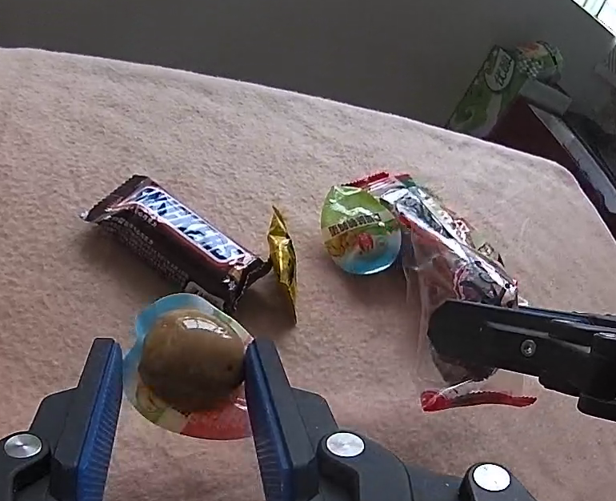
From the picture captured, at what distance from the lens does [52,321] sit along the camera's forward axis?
15.8 centimetres

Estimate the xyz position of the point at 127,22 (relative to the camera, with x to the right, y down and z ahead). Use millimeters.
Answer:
(-257, -344, 644)

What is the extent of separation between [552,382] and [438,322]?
0.154 feet

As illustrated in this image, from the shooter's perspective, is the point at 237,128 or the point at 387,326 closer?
the point at 387,326

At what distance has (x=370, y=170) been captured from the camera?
12.63 inches

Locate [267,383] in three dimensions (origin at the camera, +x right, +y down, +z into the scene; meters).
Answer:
(-0.007, 0.027, 0.096)

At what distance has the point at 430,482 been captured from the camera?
78 mm

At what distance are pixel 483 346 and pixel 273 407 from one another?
0.08m

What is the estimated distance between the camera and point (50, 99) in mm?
233

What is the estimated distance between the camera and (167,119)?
0.865 ft

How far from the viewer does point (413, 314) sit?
0.814ft

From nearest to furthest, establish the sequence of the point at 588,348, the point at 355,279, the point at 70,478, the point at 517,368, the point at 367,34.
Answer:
the point at 70,478, the point at 588,348, the point at 517,368, the point at 355,279, the point at 367,34

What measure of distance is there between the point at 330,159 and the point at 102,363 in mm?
235

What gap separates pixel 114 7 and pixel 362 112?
47.3cm

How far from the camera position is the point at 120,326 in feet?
0.56

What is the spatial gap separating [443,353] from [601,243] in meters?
0.39

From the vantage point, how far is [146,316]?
0.417 feet

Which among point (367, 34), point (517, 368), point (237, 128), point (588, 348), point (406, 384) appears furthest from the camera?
point (367, 34)

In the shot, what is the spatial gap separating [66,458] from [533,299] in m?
0.31

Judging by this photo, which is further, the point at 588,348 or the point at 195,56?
the point at 195,56

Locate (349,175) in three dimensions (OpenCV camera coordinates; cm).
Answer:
(2.6, -4.6, 30.5)

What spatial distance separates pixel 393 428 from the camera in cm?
19.6

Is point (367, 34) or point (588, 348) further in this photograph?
point (367, 34)
